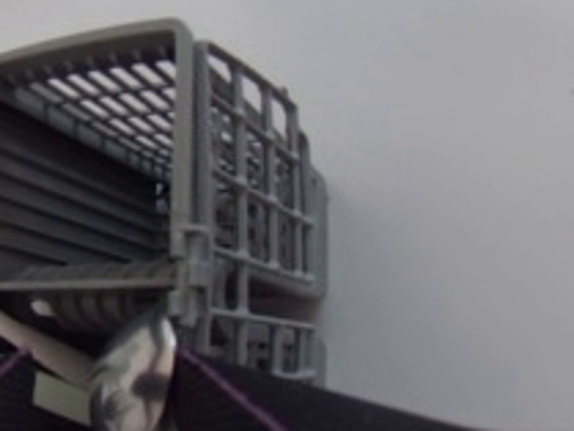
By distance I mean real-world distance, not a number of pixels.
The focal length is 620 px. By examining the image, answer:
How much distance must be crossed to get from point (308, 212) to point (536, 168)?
8.8cm

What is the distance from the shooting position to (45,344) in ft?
0.518

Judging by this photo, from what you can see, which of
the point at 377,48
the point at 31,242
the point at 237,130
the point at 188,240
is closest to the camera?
the point at 188,240

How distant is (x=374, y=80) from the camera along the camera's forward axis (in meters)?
0.243

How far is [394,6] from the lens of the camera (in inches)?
9.69

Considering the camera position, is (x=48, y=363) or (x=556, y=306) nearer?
(x=48, y=363)

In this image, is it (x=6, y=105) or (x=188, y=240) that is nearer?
(x=188, y=240)

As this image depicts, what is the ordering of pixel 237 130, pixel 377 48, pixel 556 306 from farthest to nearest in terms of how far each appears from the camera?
pixel 377 48, pixel 556 306, pixel 237 130

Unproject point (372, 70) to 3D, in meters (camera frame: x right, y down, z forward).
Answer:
(0.036, -0.057, 0.244)

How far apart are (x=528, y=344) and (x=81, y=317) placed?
149 millimetres

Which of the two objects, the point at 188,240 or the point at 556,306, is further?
the point at 556,306

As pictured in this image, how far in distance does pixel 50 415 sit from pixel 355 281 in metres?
0.117

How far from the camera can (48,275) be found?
0.147 meters

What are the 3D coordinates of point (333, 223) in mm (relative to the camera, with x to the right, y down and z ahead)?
(18, 3, 237)

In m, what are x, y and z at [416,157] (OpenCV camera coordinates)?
(0.049, -0.021, 0.231)

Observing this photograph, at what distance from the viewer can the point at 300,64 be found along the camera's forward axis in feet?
0.839

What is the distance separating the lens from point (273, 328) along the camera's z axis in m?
0.156

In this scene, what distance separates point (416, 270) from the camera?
22.2 centimetres

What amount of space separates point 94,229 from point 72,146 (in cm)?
2.9

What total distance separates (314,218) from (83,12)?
183 mm

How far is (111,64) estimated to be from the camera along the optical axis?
0.485 ft

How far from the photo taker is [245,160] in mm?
150

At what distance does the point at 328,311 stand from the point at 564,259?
0.293ft
